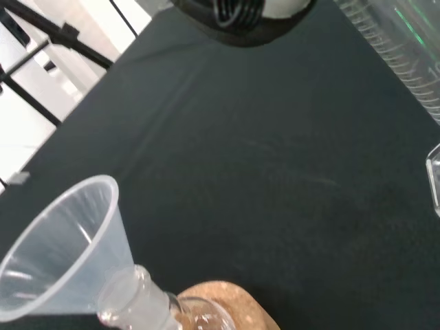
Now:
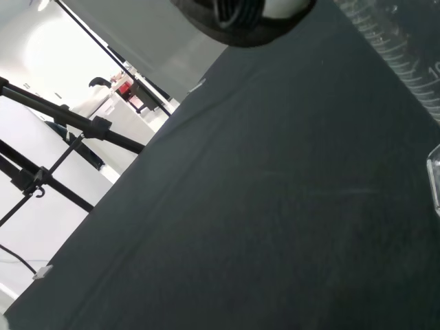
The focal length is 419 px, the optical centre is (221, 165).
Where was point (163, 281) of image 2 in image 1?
[162, 215]
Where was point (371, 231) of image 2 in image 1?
[334, 215]
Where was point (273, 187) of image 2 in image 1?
[259, 157]
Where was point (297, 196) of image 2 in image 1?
[280, 172]
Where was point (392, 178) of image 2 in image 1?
[353, 179]
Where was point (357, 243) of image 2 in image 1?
[324, 222]
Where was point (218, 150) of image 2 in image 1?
[204, 101]
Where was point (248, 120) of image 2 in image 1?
[232, 78]
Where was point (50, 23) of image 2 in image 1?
out of view
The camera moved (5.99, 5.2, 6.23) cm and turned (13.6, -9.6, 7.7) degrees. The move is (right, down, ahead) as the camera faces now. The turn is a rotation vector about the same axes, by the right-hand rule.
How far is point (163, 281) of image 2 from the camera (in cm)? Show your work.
Same point in image 1: (162, 215)
Lens distortion: small
Corrected for the turn = (162, 215) rotated by (-13.6, 9.6, -7.7) degrees = (246, 323)
Shift in x = 246 − 163 = 83 px
Pixels from centre = 246 − 221 = 25 px
Depth = (focal length × move right − pixels from centre × move ahead) ÷ shift = (419 × 5.99 − 25 × 6.23) ÷ 83 = (2509.81 − 155.75) ÷ 83 = 2354.06 ÷ 83 = 28.4 cm
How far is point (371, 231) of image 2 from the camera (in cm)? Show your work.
Same point in image 1: (334, 215)
Lens distortion: small
Corrected for the turn = (334, 215) rotated by (-13.6, 9.6, -7.7) degrees = (437, 305)
Shift in y = 305 − 231 = 74 px
Pixels from centre = 305 − 165 = 140 px
Depth = (focal length × move down − pixels from centre × move ahead) ÷ shift = (419 × 5.2 − 140 × 6.23) ÷ 74 = (2178.8 − 872.2) ÷ 74 = 1306.6 ÷ 74 = 17.7 cm
